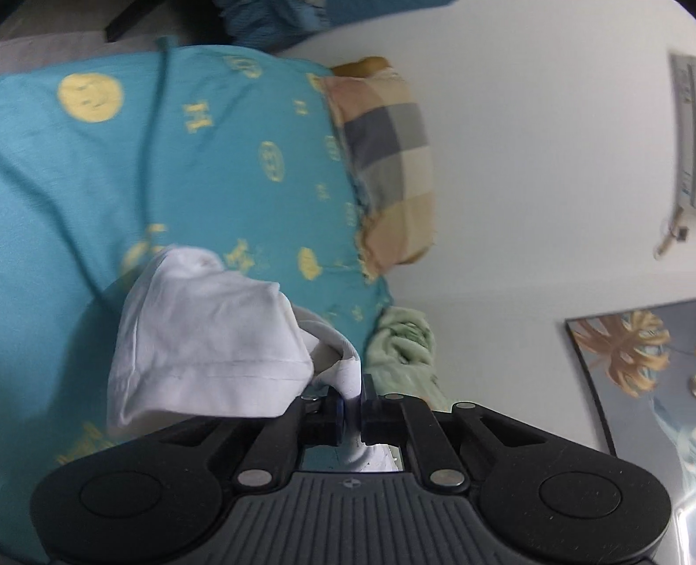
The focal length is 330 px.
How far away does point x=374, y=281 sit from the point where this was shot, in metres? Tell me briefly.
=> The camera is separated from point x=374, y=281 by 1.118 metres.
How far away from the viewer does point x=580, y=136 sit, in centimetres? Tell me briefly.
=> The camera sees point x=580, y=136 at a depth of 101.5 centimetres.
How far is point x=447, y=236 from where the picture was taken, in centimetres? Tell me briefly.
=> Seen from the camera, point x=447, y=236 lies at a depth of 137.1 centimetres.
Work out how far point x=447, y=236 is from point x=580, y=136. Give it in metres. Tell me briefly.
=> The estimated distance from point x=580, y=136 to point x=447, y=236 is 0.769 metres.
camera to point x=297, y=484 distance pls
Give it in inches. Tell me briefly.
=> From the lens, point x=297, y=484 is about 2.2 inches away.
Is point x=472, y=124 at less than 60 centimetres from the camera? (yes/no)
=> no
